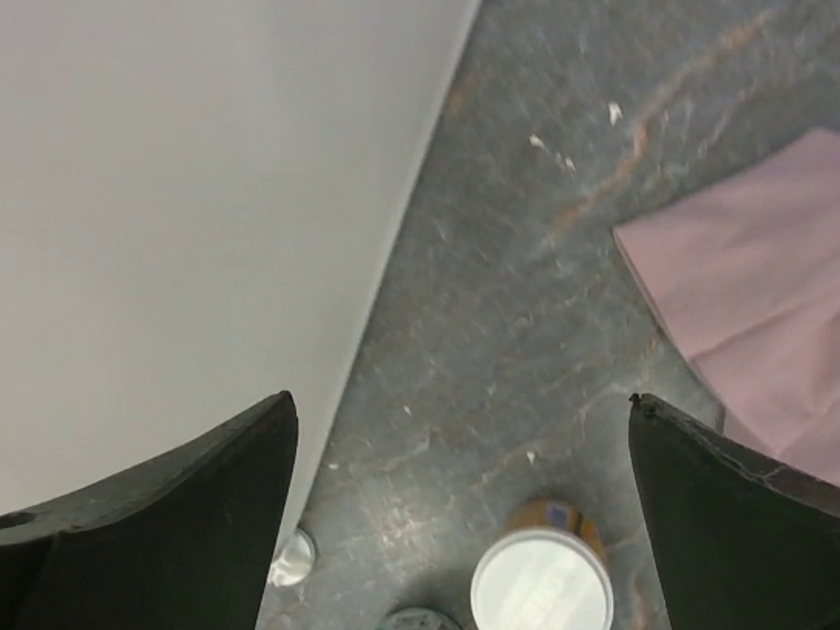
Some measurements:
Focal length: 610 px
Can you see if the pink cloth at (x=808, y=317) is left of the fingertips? No
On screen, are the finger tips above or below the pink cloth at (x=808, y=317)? Below
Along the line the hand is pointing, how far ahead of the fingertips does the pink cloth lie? 0.11 metres
